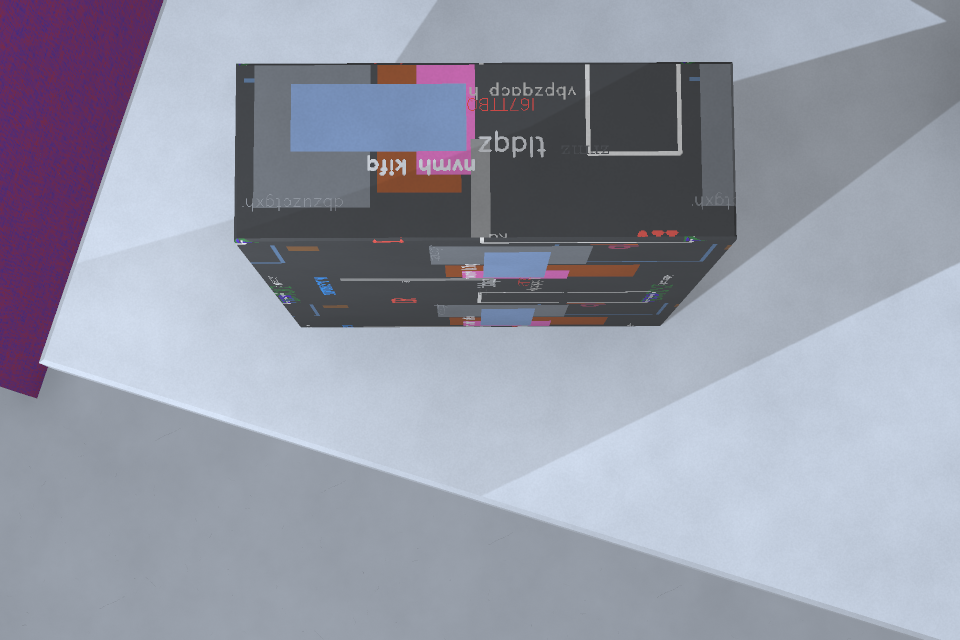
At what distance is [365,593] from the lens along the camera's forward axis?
61.99 inches

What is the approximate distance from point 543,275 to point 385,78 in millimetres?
99

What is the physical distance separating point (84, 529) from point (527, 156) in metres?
1.140

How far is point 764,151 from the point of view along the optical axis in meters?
0.744

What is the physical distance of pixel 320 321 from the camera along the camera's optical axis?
713mm

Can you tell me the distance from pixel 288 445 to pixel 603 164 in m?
1.096

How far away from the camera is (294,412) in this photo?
2.394 ft

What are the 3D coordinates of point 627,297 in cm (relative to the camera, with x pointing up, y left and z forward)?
(0.8, -5.4, 64.8)

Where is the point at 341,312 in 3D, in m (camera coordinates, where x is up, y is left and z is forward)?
(0.003, 0.053, 0.686)

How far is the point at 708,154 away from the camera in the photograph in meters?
0.527

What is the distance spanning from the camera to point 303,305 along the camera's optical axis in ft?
2.181

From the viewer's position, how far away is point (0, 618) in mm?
1570

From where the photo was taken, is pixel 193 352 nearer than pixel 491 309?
No

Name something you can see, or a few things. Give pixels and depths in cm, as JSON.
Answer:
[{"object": "box", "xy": [484, 190], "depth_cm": 52.5}]

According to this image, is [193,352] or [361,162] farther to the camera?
[193,352]

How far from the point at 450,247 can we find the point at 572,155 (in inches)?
1.82

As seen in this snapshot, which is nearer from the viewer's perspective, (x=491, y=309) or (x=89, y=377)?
(x=491, y=309)

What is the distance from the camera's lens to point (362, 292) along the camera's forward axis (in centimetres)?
63.1
